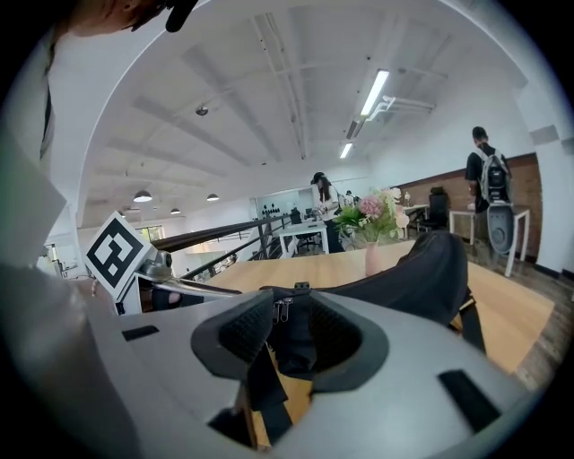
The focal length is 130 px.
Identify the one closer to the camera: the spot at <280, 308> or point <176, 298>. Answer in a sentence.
Point <176, 298> is the nearer one.

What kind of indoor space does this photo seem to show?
An open office or workspace

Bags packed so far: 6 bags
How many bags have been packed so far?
So far, 6 bags have been packed.

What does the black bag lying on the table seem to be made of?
It seems to be made of fabric.

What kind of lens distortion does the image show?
Wide-angle fisheye distortion

